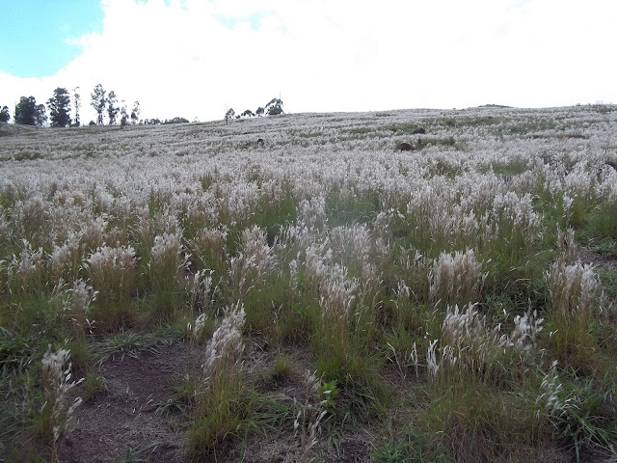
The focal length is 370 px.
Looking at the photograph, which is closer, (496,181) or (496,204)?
(496,204)

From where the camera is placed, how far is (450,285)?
116 inches

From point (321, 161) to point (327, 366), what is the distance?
31.7 feet

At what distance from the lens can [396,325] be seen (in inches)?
115

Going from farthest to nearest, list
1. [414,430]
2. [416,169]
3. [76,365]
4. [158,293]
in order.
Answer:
[416,169]
[158,293]
[76,365]
[414,430]

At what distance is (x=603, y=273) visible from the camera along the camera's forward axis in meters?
3.46

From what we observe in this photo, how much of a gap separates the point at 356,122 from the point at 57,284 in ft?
114

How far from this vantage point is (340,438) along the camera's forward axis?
211 cm

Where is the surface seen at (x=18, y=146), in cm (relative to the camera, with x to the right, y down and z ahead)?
(-2802, -825, 3544)

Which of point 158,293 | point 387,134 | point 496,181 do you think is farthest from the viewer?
point 387,134

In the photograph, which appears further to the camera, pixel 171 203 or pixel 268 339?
pixel 171 203

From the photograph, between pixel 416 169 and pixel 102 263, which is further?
pixel 416 169

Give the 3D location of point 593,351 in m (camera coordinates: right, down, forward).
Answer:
(1.85, 0.78, 2.38)

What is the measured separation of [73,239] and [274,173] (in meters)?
5.31

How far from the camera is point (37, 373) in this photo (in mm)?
2395

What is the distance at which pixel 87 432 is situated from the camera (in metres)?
2.12

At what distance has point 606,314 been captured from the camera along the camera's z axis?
264 cm

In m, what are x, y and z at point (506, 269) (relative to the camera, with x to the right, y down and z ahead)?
(1.86, 0.36, 3.44)

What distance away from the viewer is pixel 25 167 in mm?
15648

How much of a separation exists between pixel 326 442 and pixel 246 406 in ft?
1.68

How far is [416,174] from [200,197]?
436cm

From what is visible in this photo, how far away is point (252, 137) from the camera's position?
2825 cm

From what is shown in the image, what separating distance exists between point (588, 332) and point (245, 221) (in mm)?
3914
